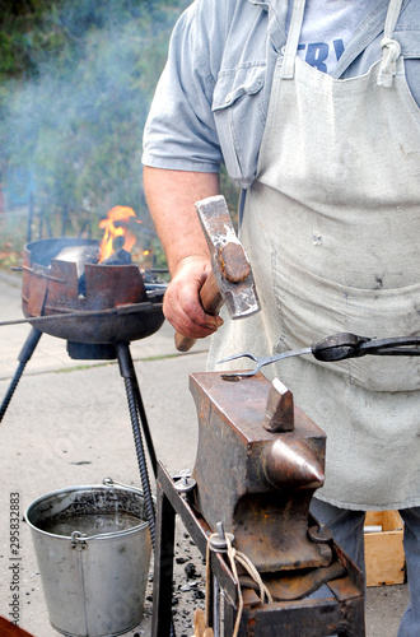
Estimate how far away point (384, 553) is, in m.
2.63
